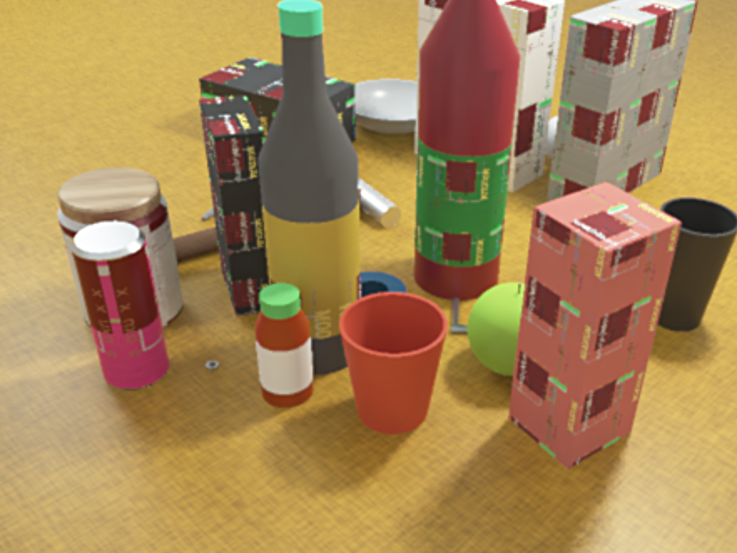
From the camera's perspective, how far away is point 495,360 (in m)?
0.689

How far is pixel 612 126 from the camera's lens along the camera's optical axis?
2.976 ft

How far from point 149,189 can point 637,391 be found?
43.7 cm

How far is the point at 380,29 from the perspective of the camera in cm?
154.5

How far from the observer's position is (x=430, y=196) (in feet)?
2.534

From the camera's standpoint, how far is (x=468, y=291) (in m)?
0.814

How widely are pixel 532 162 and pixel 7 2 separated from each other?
3.611 feet

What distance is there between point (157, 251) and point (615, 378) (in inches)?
15.79

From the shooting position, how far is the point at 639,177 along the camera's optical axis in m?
1.014

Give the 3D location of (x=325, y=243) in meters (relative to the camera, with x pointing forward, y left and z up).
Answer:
(0.656, 0.033, 0.026)

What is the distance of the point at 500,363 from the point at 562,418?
9.1 cm

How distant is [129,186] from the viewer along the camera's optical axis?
738 millimetres

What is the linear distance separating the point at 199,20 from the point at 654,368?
113.7cm

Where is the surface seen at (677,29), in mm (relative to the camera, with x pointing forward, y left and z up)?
(929, -353, 283)

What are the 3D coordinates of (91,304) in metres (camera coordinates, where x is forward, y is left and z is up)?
(0.669, 0.211, -0.023)

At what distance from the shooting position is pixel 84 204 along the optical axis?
0.710m

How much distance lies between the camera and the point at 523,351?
0.629 metres
